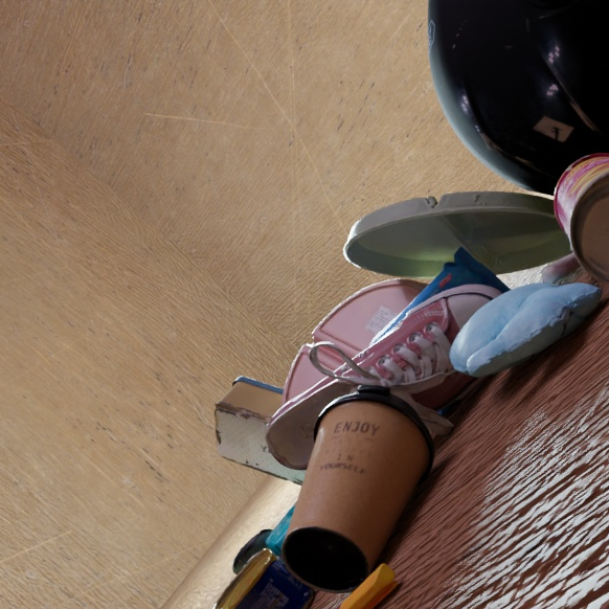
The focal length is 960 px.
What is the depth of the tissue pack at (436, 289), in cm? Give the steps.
Edge pixels: (464, 247), (372, 343)
Actual size parallel to the image plane ≈ 12.0 cm
Size in the image = √((464 - 372)² + (343 - 247)²) = 133 px
Depth = focal length × actual size / size in the image = 960 × 12.0 / 133 = 86.6 cm
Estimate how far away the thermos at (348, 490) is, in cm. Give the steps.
Edge pixels: (399, 396), (300, 579)
Actual size parallel to the image plane ≈ 14.7 cm
Size in the image = √((399 - 300)² + (579 - 396)²) = 208 px
Depth = focal length × actual size / size in the image = 960 × 14.7 / 208 = 67.8 cm
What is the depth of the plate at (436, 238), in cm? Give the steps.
Edge pixels: (342, 248), (566, 235)
Actual size parallel to the image plane ≈ 21.3 cm
Size in the image = √((566 - 342)² + (248 - 235)²) = 224 px
Depth = focal length × actual size / size in the image = 960 × 21.3 / 224 = 91.3 cm
